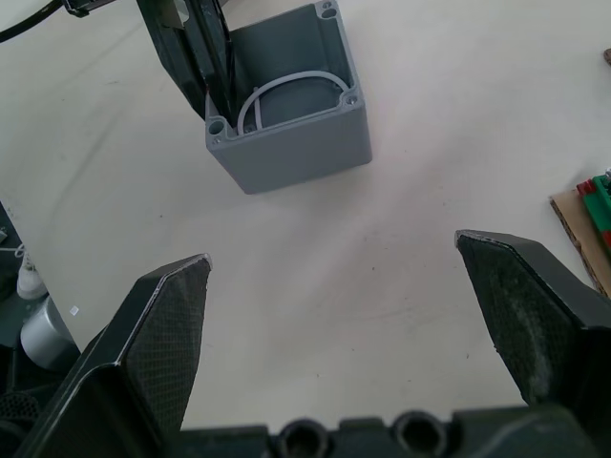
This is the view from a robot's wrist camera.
**Does the box seen at <295, 142> sit beyond the 0.2 m mark from the camera? Answer in JSON.**
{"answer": false}

**The spot at pixel <275, 100> nearer to the lens than the spot at pixel <322, 114>? Answer in JSON.**
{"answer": false}

**What is the depth value of the spot at pixel <56, 291>? Give it in m. Roughly is fine. Answer in JSON.**
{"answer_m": 0.20}

**How far does the camera sit from the spot at pixel <326, 296>? Give it in m. Roughly is fine. Answer in JSON.**
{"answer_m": 0.17}

**At what distance from the camera does the spot at pixel <275, 96> appear? Give it in m. Roughly is fine. Answer in JSON.**
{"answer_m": 0.21}

**What's farther from the viewpoint: the spot at pixel <94, 322> or the spot at pixel <299, 388>? Answer in JSON.**
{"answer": "spot at pixel <94, 322>"}

**Kindly provide the distance between the box seen at <295, 142> and the spot at pixel <299, 388>. Give it in m. Roughly is fine. Answer in JSON.**
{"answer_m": 0.10}

**If I drew a straight line from the spot at pixel <275, 100> to the spot at pixel <326, 296>, how long would it be? Give it in m. Roughly is fine. Answer in JSON.**
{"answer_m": 0.11}

